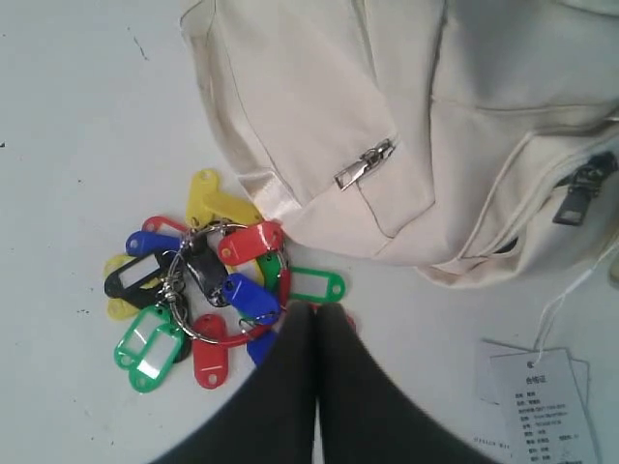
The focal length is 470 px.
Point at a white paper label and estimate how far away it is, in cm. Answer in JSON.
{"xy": [548, 432], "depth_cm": 28.8}
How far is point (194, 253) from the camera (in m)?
0.34
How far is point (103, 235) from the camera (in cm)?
36.1
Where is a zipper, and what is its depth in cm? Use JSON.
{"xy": [374, 157], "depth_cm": 27.5}
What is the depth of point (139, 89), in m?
0.41
